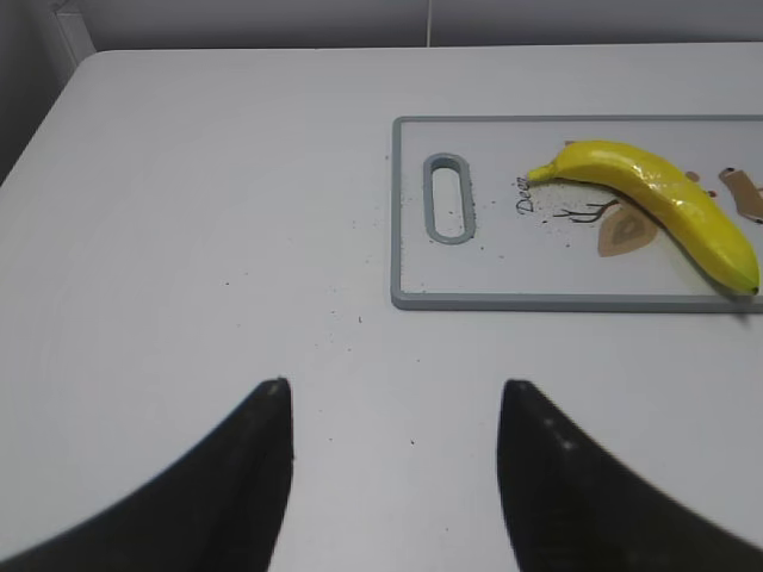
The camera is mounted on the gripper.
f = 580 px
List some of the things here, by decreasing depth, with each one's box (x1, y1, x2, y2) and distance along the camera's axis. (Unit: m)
1. yellow banana: [527, 141, 759, 294]; 0.450 m
2. gray cutting board: [391, 116, 763, 312]; 0.445 m

